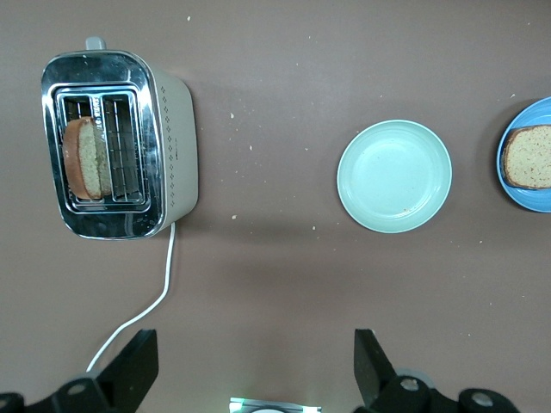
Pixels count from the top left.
A string stretched from the toaster at (139,105) to the plate at (394,167) would measure 16.7 inches.
The plate at (394,167) measures 7.9 inches across.
Of the bread slice at (84,152) and the plate at (394,167), the one sitting further away is the plate.
At its longest, the bread slice at (84,152) measures roughly 3.9 inches.
The camera is separated from the toaster at (139,105) by 16.6 inches.
